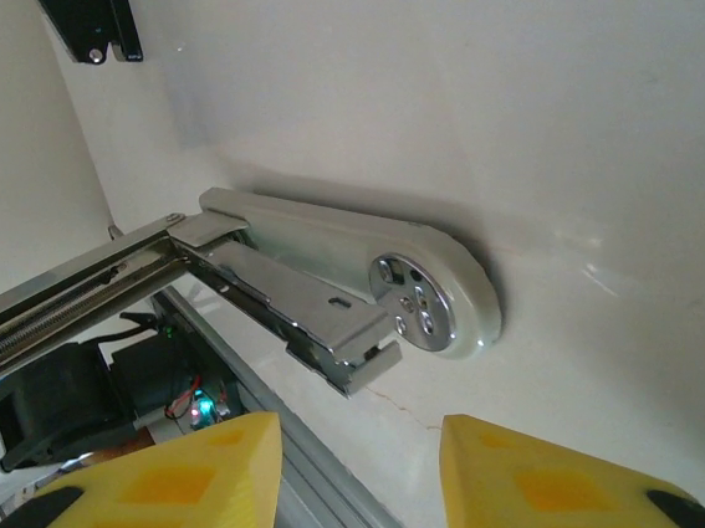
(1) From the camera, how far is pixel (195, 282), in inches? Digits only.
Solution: 14.4
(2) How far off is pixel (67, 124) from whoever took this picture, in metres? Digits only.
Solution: 0.607
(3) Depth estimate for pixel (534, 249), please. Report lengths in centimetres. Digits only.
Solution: 10.1
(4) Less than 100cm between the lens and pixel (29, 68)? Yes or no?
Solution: yes
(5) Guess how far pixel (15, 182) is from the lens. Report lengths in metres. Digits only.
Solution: 0.591
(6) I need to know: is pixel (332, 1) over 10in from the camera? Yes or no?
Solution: no
